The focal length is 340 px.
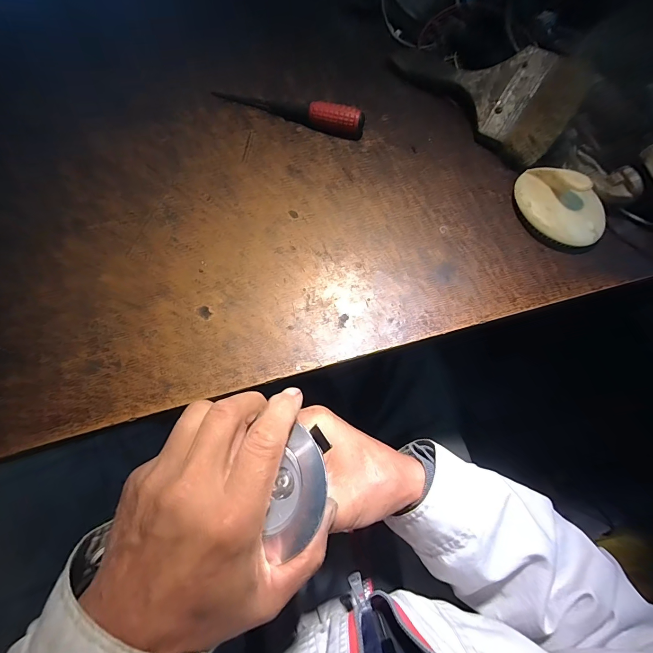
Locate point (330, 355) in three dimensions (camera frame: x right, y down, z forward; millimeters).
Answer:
(3, 25, 294)

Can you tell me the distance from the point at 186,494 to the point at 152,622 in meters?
0.058

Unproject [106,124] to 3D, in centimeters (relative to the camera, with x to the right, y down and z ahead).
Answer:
(-22.8, -21.0, 35.7)

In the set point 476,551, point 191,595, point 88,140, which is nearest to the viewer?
point 191,595

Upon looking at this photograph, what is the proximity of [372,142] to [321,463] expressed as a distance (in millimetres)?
331

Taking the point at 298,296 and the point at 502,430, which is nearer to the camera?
the point at 298,296

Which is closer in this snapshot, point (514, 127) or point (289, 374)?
point (289, 374)

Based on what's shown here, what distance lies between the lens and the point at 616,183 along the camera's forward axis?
34.0 cm

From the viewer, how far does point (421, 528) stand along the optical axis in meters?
0.261

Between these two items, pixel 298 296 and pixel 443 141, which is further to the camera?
pixel 443 141

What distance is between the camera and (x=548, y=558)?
0.875ft

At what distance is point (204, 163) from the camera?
352 millimetres

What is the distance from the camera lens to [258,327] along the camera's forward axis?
29.9cm

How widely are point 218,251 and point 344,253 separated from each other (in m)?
0.118

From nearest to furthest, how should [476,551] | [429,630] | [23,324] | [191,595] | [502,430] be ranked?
[191,595], [429,630], [476,551], [23,324], [502,430]

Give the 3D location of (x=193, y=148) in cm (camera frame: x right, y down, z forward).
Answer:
(-13.7, -18.4, 35.6)

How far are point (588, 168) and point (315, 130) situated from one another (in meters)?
0.292

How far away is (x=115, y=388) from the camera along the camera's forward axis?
0.277 metres

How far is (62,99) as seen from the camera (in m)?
0.367

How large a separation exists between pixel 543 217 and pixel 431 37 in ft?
0.931

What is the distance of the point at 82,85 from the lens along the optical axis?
0.373 m

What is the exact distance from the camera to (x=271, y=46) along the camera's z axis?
42.8 cm

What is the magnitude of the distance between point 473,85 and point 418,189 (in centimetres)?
13.4
